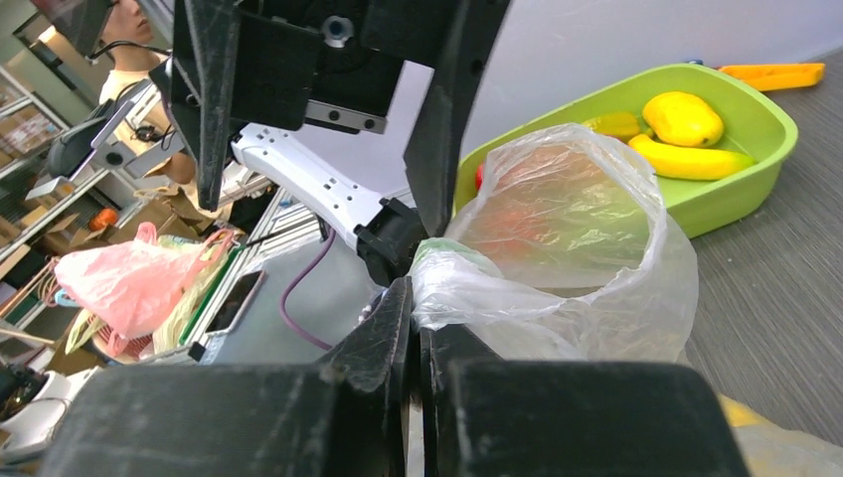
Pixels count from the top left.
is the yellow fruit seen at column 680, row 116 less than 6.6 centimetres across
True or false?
False.

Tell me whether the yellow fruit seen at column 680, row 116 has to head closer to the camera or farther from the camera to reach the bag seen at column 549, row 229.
Closer.

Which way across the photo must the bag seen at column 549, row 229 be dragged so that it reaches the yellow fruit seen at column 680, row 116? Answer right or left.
Right.

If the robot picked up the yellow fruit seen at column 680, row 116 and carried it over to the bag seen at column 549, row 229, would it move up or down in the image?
Down.

